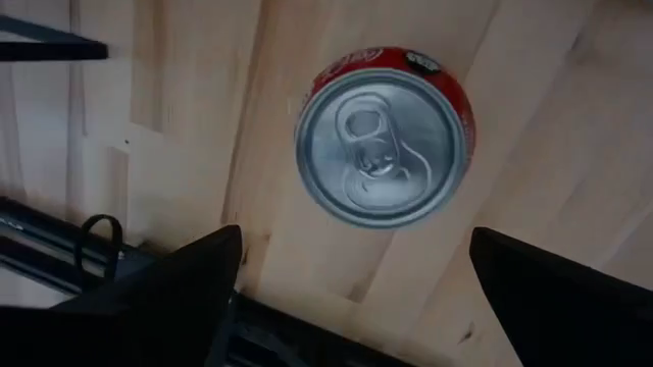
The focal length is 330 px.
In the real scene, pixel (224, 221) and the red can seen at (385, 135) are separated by 20.6cm, point to point.
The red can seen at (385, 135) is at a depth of 10.2cm.
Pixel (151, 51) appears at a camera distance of 23.4cm.
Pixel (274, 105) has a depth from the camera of 23.1cm.
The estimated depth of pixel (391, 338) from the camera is 28.5cm.
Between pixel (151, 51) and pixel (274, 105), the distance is 9.8cm.
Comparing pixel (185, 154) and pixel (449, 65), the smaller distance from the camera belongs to pixel (449, 65).
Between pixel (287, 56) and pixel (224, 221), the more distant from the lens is pixel (224, 221).
